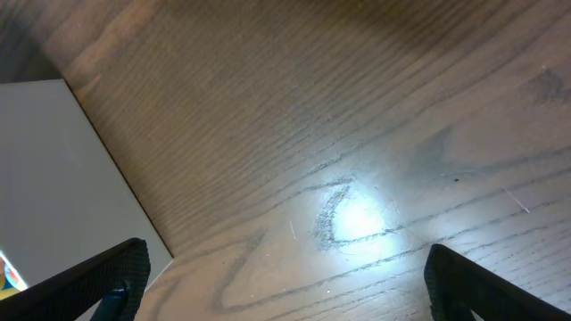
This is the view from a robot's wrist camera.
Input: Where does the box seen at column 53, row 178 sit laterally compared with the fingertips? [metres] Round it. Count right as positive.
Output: -0.16
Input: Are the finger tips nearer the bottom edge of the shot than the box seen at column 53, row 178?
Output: yes
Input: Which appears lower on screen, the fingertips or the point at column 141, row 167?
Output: the fingertips
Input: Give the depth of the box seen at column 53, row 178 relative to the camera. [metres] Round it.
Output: 0.20
